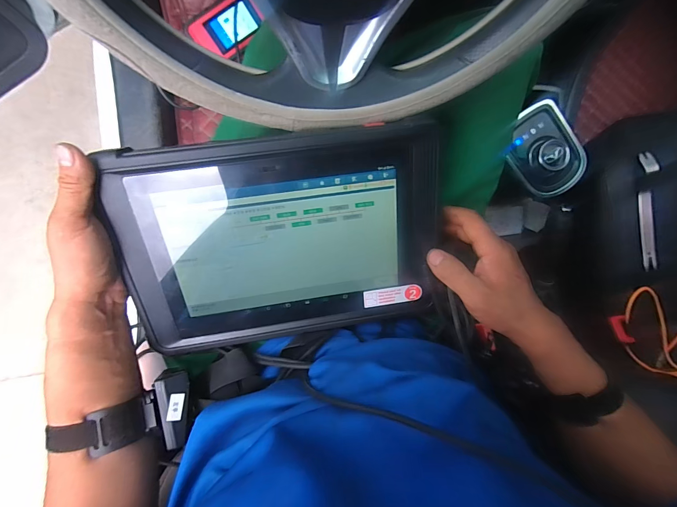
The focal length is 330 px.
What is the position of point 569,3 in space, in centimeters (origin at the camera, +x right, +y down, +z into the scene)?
(15.6, -16.9, 22.2)

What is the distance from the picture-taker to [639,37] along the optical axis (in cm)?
78.9

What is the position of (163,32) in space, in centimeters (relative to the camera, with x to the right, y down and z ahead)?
(-12.3, -15.6, 23.1)

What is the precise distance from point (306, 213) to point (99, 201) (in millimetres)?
173

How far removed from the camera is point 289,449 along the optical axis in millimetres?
230

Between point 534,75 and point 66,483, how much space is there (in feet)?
1.919

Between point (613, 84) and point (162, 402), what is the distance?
3.829 ft

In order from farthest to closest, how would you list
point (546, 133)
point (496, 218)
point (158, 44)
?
point (496, 218), point (546, 133), point (158, 44)

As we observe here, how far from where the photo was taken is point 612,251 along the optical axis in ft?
1.779

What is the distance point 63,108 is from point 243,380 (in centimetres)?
113.6

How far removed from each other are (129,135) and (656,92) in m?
1.248

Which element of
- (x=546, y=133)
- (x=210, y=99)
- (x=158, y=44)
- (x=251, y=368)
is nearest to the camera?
(x=158, y=44)

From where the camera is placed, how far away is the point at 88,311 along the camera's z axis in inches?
10.79

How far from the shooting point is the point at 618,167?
0.523 metres

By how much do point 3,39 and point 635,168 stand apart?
106.6 centimetres

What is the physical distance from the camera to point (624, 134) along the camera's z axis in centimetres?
53.3

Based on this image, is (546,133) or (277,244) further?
(546,133)

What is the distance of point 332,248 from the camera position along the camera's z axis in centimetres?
32.8

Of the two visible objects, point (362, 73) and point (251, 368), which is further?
point (251, 368)

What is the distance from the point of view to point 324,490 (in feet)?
0.649

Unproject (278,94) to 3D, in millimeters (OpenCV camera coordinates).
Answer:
(-52, -137, 281)

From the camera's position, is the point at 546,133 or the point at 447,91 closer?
the point at 447,91

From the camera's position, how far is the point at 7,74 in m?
0.583
